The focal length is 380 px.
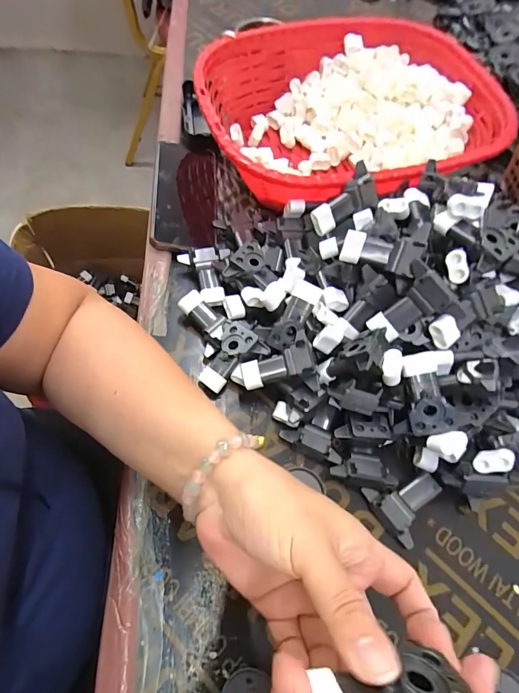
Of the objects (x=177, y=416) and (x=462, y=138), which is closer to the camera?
(x=177, y=416)

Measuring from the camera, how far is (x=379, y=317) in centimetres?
35.4

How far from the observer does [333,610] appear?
0.17m

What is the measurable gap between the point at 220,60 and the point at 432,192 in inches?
11.97

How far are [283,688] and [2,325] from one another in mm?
262

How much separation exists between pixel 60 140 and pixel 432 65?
139.6cm

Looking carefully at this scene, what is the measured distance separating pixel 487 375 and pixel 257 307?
203 millimetres

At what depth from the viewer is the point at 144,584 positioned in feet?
0.93

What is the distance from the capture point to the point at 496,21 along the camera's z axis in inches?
28.60

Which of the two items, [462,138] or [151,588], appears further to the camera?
[462,138]

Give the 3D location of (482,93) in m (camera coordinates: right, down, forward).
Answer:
(0.257, -0.298, 0.527)

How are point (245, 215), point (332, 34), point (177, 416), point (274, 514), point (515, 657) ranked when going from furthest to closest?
1. point (332, 34)
2. point (245, 215)
3. point (515, 657)
4. point (177, 416)
5. point (274, 514)

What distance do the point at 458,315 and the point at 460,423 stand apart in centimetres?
8.6

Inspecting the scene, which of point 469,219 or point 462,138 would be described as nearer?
point 469,219

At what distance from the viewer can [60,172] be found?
4.648ft

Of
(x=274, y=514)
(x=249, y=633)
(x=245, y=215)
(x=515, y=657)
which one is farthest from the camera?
(x=245, y=215)

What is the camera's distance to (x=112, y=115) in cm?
141.5

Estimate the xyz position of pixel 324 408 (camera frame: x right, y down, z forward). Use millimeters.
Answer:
(55, 61, 363)

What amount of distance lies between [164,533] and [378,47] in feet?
2.09

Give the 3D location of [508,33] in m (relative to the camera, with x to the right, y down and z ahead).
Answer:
(0.389, -0.499, 0.726)

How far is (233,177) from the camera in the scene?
51.1 cm

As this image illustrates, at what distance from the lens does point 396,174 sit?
42.0 centimetres

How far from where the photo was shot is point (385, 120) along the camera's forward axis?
54.8cm
